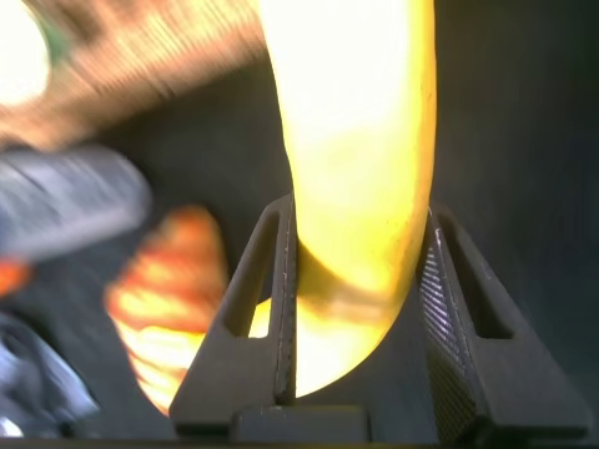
Next, the distance between the point at (104,134) and the point at (71,299). I need it in centimetres. Number only. 14.1
Would you say the point at (225,338) is behind the point at (104,134), depth-wise, from the camera's view? Yes or no? no
Give the range difference of the point at (575,105) relative to the point at (280,248). I need it in centimetres. Number only. 9.2
Tell me the distance from the camera to the point at (137,288). I need it in centimetres. Number only. 26.7
Estimate the camera's range to the point at (71,299). I need it in centimetres. Number only. 33.6
I'd like the distance from the camera to the point at (196,220). I need it in centimetres. Number only. 27.3
how far apart the point at (196,220) and the point at (575,105)
I need it in centimetres. Number only. 22.9
